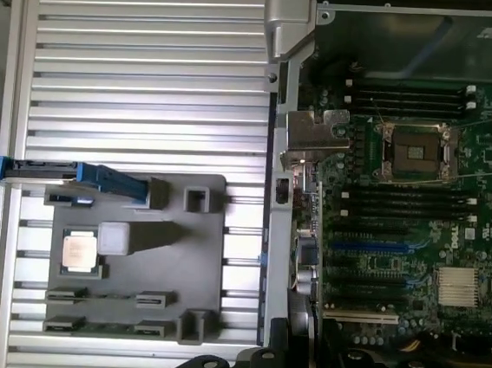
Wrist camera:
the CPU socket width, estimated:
8.6 centimeters
